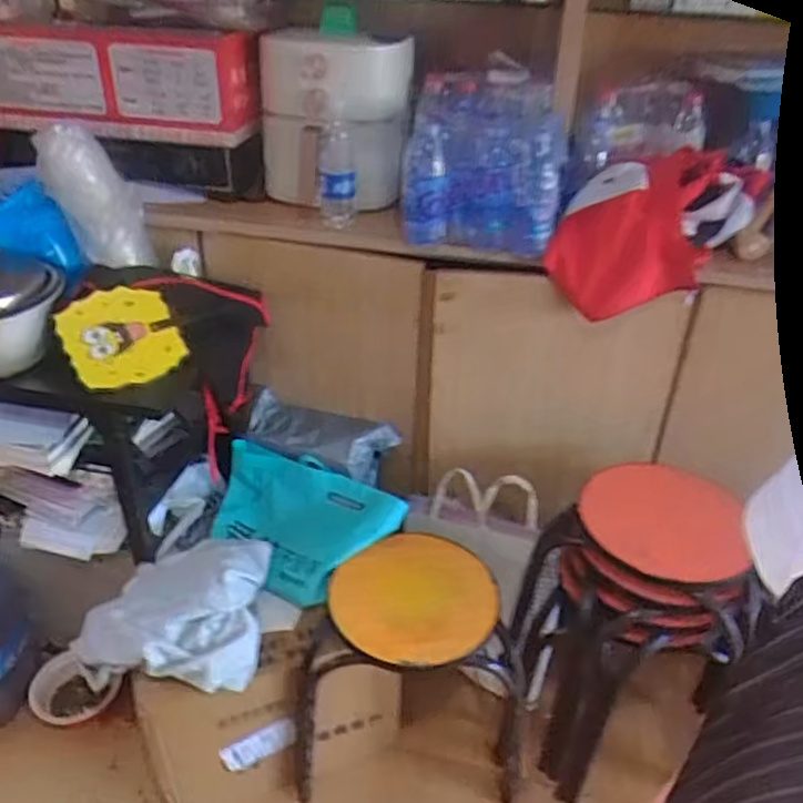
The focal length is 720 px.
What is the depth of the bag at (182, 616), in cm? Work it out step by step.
Opposite edges: (70, 644), (260, 644)
Actual span ≈ 32.7 cm
Span in the image = 260 − 70 = 190 px
Depth = focal length × actual span ÷ span in the image = 720 × 32.7 ÷ 190 = 123.9 cm
